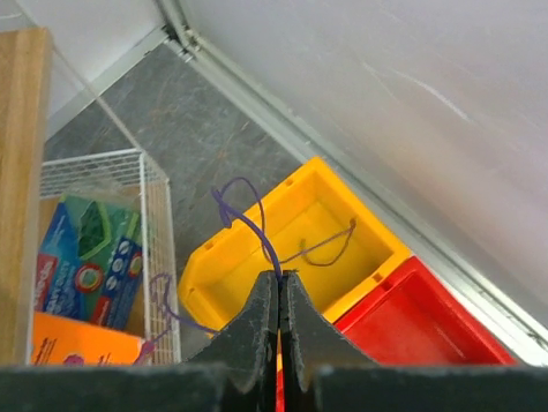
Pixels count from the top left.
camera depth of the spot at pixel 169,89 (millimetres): 538
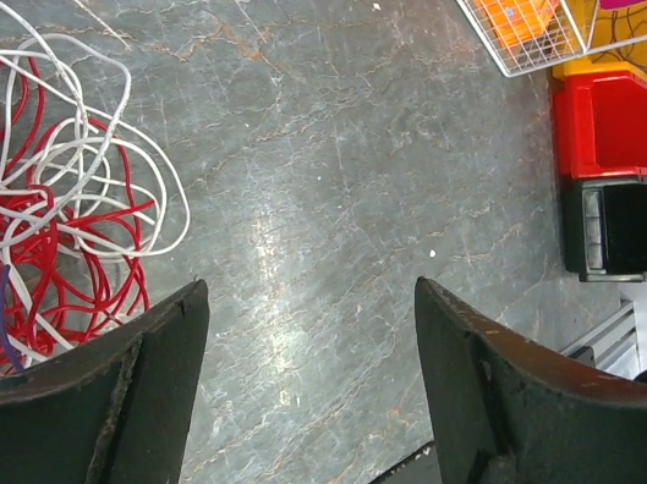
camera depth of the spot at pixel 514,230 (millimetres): 503
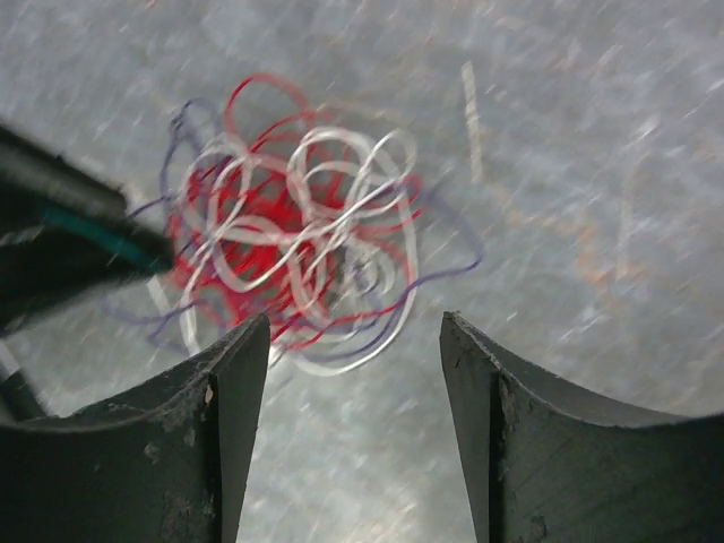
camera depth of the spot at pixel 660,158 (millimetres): 225
